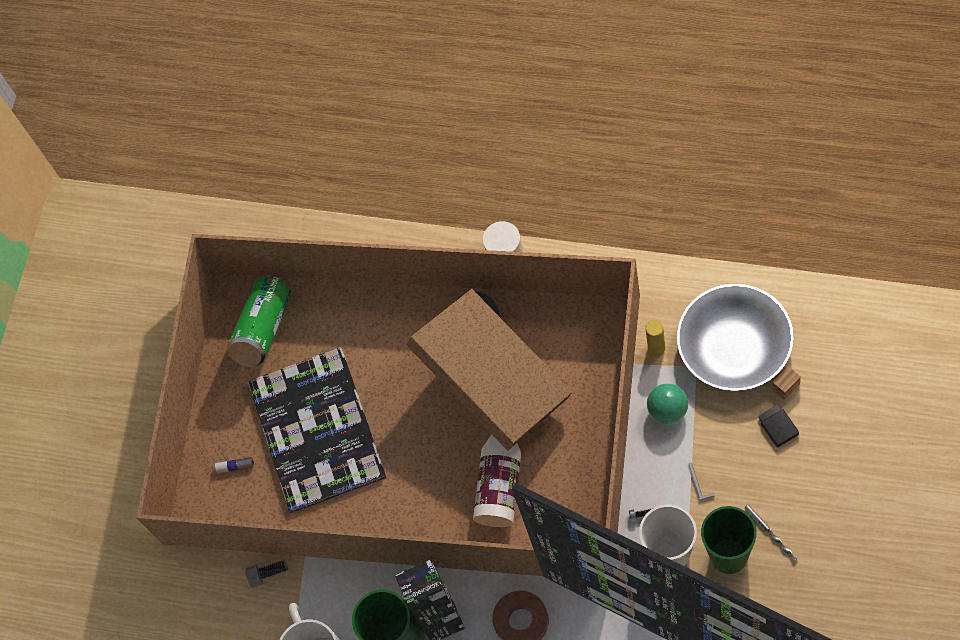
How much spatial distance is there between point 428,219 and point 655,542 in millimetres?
1378

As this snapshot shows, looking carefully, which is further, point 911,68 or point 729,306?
point 911,68

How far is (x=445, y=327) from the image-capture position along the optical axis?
95.88 inches

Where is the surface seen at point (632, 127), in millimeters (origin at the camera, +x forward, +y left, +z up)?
(3673, -299, 377)

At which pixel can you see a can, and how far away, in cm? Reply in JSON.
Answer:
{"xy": [259, 321], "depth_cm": 250.6}

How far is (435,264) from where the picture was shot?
2.518 metres

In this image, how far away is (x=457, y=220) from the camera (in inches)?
143.37

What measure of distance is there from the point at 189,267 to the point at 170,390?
6.72 inches

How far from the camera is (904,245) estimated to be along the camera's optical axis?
3.503m

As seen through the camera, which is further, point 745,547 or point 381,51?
point 381,51

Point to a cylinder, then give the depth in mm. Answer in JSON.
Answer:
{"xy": [502, 237], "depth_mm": 2561}

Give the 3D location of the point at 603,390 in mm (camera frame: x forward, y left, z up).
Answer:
(2495, -164, -94)

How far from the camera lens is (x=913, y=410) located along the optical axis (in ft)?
7.987

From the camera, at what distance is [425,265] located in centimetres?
252.5

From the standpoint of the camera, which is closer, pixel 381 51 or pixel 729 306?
pixel 729 306

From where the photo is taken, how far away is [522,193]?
3647 mm

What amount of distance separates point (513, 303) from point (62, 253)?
659mm

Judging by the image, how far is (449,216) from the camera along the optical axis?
3.647 m

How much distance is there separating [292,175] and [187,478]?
1306 mm
